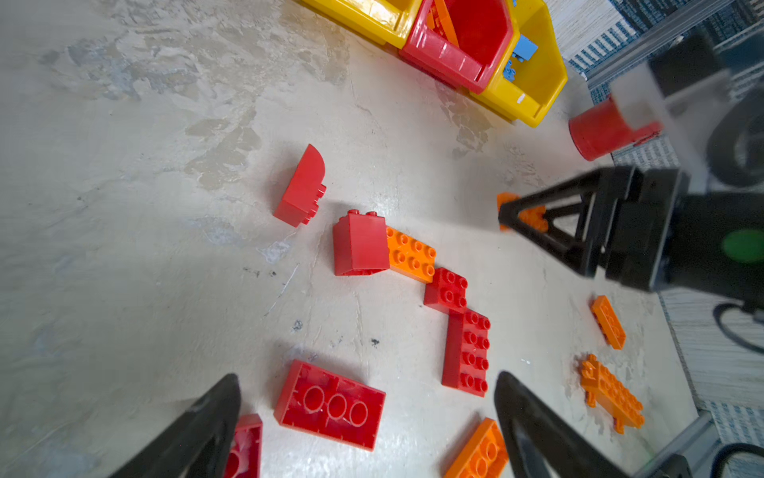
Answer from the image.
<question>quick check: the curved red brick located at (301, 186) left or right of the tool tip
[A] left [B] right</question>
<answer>A</answer>
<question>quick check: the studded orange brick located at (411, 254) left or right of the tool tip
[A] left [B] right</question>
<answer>B</answer>
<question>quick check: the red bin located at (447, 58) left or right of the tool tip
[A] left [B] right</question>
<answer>B</answer>
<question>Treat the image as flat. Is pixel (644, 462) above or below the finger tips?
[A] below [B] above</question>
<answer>A</answer>
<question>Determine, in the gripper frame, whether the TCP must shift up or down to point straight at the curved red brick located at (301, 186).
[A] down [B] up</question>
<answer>B</answer>
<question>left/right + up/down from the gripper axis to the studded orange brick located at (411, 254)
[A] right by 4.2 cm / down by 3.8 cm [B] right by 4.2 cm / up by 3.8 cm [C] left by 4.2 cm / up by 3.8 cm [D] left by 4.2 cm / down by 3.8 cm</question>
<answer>A</answer>
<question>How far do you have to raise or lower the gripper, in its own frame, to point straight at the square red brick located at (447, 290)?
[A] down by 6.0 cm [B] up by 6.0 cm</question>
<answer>A</answer>
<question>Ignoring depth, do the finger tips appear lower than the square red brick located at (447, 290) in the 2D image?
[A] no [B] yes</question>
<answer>B</answer>
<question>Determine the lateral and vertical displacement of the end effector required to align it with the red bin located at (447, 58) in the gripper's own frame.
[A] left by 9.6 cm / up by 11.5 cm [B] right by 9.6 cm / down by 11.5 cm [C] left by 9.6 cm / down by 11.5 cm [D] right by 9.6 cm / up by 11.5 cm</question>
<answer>D</answer>
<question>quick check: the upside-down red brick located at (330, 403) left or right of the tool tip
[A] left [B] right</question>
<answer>A</answer>
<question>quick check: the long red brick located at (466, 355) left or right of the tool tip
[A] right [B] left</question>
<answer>A</answer>
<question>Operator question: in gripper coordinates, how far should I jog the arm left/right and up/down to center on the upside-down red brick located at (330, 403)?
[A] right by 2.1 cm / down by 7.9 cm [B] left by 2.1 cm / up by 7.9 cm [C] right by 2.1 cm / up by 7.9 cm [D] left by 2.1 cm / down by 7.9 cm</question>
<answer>D</answer>
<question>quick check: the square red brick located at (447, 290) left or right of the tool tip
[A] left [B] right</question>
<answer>B</answer>
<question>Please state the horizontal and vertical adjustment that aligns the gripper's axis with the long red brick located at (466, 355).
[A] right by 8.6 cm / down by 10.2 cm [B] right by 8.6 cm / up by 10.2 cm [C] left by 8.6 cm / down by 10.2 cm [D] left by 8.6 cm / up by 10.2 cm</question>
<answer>A</answer>
